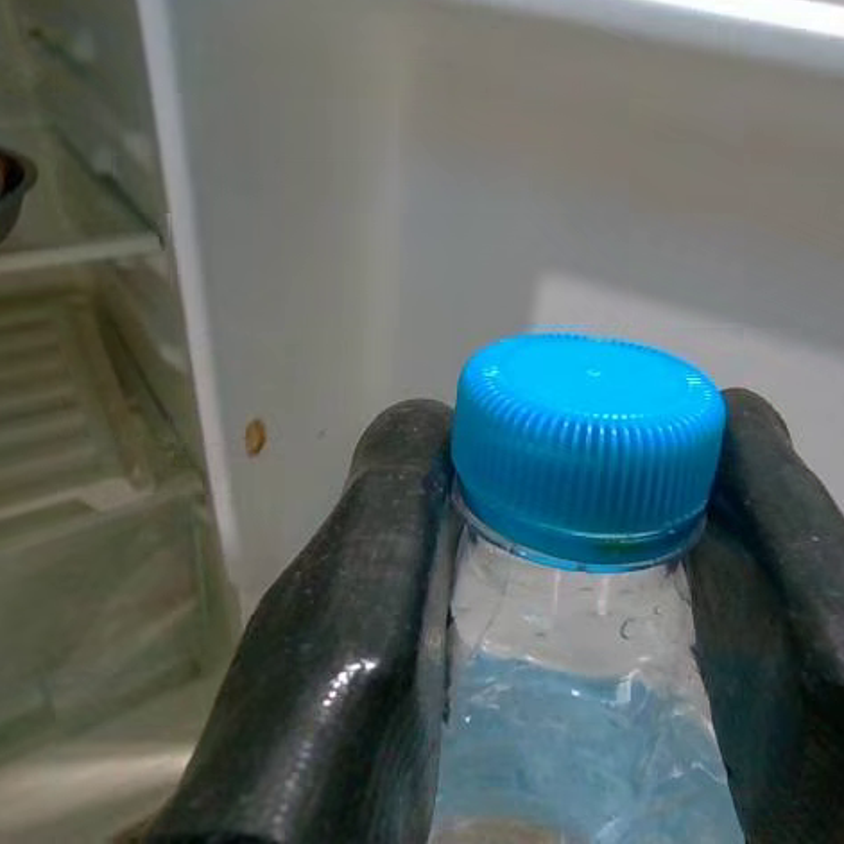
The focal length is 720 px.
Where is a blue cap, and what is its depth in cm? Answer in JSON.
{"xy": [590, 447], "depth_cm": 6.8}
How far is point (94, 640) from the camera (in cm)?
55.3
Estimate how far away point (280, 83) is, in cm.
19.4
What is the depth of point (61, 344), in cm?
59.2
